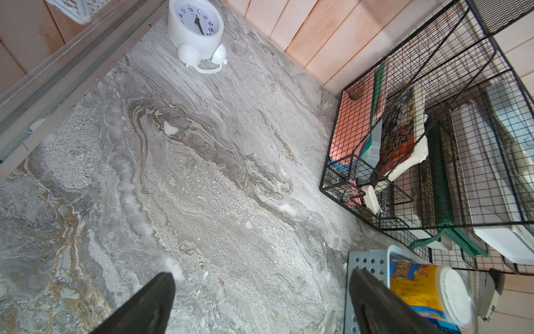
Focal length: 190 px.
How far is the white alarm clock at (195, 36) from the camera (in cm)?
31.1
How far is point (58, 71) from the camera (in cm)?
25.2
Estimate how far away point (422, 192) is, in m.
0.401
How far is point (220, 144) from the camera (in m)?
0.307
